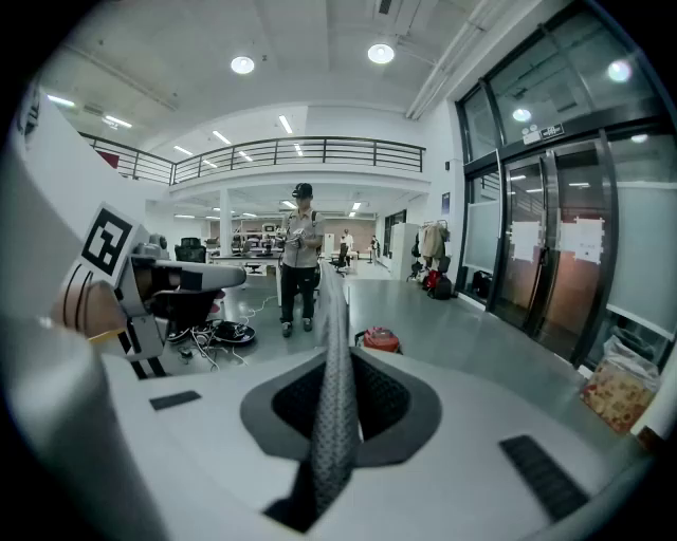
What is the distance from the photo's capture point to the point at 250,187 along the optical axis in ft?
12.075

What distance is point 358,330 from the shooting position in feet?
6.098

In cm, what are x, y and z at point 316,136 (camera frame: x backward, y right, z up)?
(-354.7, -78.6, 354.2)

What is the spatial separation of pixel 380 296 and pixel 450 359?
185.8 centimetres

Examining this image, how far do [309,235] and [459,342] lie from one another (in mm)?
2112

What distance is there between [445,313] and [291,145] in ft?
17.396

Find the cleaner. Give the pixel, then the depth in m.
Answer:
(380, 341), 0.964 m

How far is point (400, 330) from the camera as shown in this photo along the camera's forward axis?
187.7 cm

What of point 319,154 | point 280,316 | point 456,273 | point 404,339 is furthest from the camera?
point 319,154

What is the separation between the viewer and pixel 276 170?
346.6 centimetres

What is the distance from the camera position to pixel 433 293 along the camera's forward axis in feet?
9.969

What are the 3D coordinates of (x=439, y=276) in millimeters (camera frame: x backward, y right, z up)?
(-3048, 1970, -194)

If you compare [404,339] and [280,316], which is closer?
[404,339]

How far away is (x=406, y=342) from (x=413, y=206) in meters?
4.609

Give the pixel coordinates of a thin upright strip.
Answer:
(332, 308)

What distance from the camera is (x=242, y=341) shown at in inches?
51.92

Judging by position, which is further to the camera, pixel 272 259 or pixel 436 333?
pixel 272 259

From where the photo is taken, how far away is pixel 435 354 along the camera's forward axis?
1.393m

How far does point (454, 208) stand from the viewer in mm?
2817
